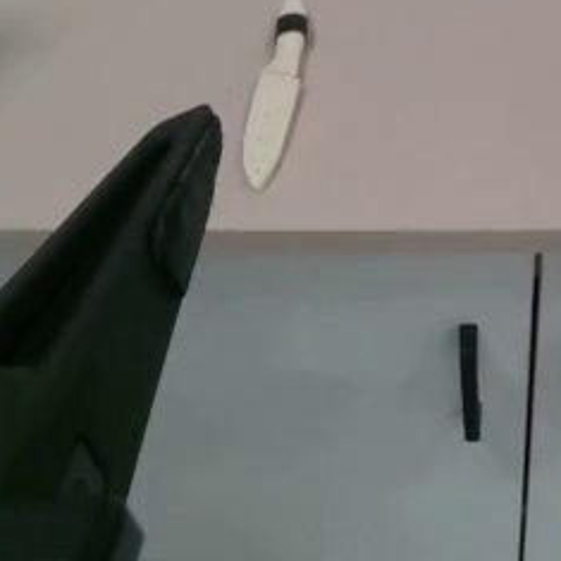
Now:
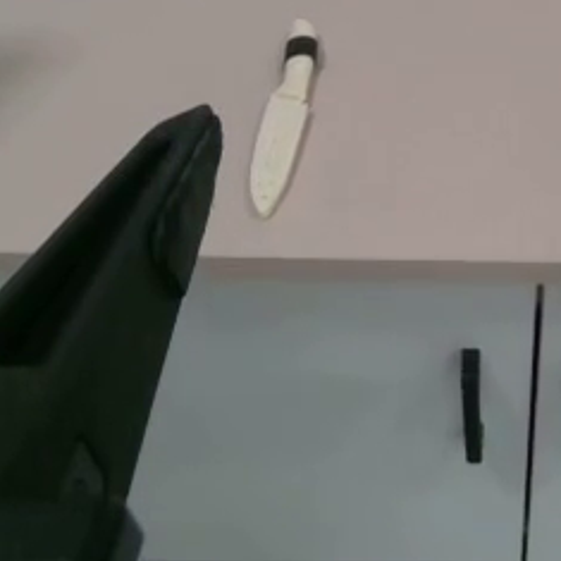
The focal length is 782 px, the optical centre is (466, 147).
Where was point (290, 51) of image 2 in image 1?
[280, 28]
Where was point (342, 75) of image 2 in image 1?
[334, 50]
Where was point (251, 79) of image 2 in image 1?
[241, 57]
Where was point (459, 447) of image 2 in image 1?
[457, 425]
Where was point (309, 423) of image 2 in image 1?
[304, 405]
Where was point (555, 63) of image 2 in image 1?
[548, 36]
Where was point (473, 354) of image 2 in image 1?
[471, 329]
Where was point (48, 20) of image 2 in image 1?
[34, 0]
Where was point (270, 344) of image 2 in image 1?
[265, 323]
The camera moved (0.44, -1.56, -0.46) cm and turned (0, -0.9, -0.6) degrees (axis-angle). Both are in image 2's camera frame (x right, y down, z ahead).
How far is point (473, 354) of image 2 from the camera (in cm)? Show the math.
Match in image 1: (471, 329)
Lens distortion: small
Without the rotation = (471, 329) rotated by (0, 0.9, 0.6) degrees = (481, 329)
Shift in y = 329 - 354 = -25 px
Pixels from centre = 329 - 147 = 182 px
Depth = (focal length × move down - pixels from centre × move ahead) / shift = (782 × (-1.56) - 182 × (-0.46)) / (-25) = (-1219.92 - (-83.72)) / (-25) = -1136.2 / (-25) = 45.4 cm
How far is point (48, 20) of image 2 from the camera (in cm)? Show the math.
Match in image 1: (34, 0)
Lens distortion: small
Without the rotation = (34, 0) rotated by (0, 0.9, 0.6) degrees = (51, -3)
Shift in y = -3 - 20 = -23 px
Pixels from centre = -3 - 147 = -150 px
Depth = (focal length × move down - pixels from centre × move ahead) / shift = (782 × (-1.56) - (-150) × (-0.46)) / (-23) = (-1219.92 - 69) / (-23) = -1288.92 / (-23) = 56.0 cm
